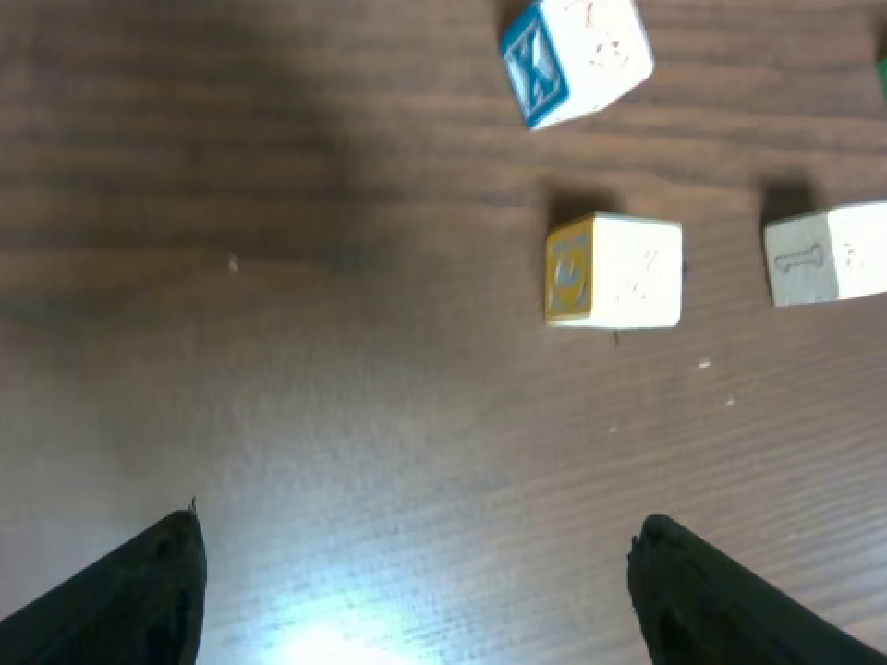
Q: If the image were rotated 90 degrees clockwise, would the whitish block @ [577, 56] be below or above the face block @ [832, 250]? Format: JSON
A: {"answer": "above"}
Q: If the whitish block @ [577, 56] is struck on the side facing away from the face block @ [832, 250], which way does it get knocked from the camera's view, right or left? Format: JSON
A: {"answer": "right"}
